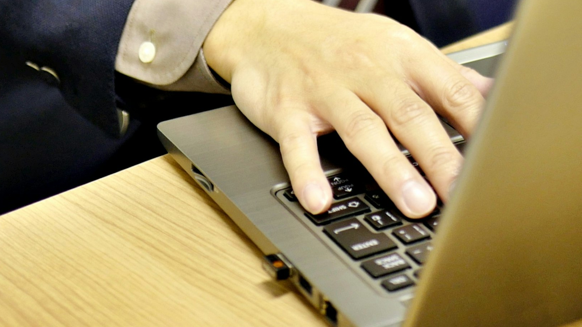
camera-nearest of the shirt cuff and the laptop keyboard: the laptop keyboard
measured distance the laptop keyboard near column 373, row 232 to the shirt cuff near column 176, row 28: 277 mm
